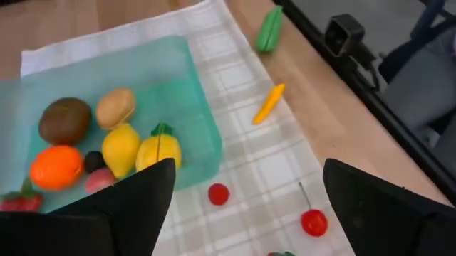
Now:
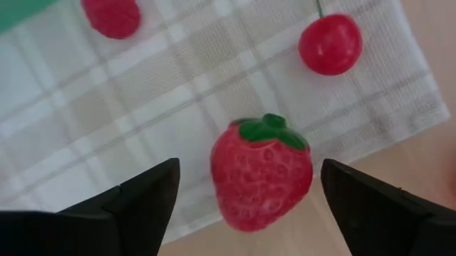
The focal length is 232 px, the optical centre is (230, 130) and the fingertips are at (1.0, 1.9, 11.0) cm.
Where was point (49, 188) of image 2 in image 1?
out of view
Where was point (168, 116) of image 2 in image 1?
[233, 248]
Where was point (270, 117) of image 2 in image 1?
[287, 253]
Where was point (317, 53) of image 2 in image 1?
[309, 226]
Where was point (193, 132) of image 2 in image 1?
out of view
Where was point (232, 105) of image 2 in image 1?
[267, 246]
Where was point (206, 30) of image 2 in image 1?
[258, 206]
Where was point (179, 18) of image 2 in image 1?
[245, 199]
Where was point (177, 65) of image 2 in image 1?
[241, 221]
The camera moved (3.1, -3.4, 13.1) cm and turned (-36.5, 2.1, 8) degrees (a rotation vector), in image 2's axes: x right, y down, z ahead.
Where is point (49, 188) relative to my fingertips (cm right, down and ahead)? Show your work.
Match in image 1: out of view, so can't triangulate
Depth ≈ 12.3 cm
Right of the camera = (x - centre x) * depth / focal length = (49 - 230) * 12.3 / 232 = -9.6 cm
Down from the camera = (y - centre y) * depth / focal length = (188 - 130) * 12.3 / 232 = 3.1 cm
Offset = (right, down, depth) - fingertips = (-9.6, 3.1, 12.3) - (1.0, 1.9, 11.0) = (-10.6, 1.2, 1.3) cm
Would closing now pinch that exact spot? no
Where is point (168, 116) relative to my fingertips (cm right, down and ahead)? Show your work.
Match in image 1: (233, 248)
Lens distortion: small
With the camera's turn undone = (233, 248) rotated by (36.5, -2.1, -8) degrees = (229, 91)
Parallax in x = 229 - 168 = 61 px
Pixels from centre = 229 - 230 = -1 px
Depth = (focal length * move right - pixels from centre * move ahead) / parallax = (232 * 3.1 - (-1) * 13.1) / 61 = (719.2 - (-13.1)) / 61 = 732.3 / 61 = 12.0 cm
Right of the camera = (x - centre x) * depth / focal length = (168 - 230) * 12.0 / 232 = -3.2 cm
Down from the camera = (y - centre y) * depth / focal length = (116 - 130) * 12.0 / 232 = -0.7 cm
Offset = (right, down, depth) - fingertips = (-3.2, -0.7, 12.0) - (1.0, 1.9, 11.0) = (-4.2, -2.6, 1.0) cm
Would closing now pinch that exact spot? no
